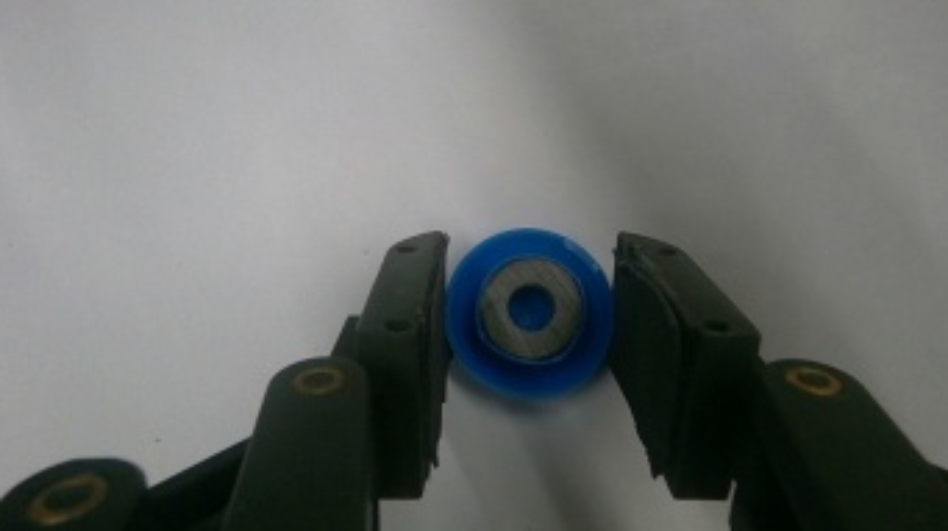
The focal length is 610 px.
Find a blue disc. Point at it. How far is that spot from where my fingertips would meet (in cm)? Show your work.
Where the fingertips would meet: at (530, 304), depth: about 11.2 cm
Blue disc: at (537, 368), depth: about 9.0 cm
Ahead = object depth - fingertip depth = 9.0 - 11.2 = -2.2 cm
Right of the fingertips: about -0.1 cm
Down from the fingertips: about 0.8 cm
Distance = sqrt(ahead^2 + right^2 + down^2) = sqrt((-2.2)^2 + (-0.1)^2 + 0.8^2) = 2.3 cm
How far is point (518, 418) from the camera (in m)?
0.106
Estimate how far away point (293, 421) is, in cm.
6.3
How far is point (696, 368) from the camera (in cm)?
7.2
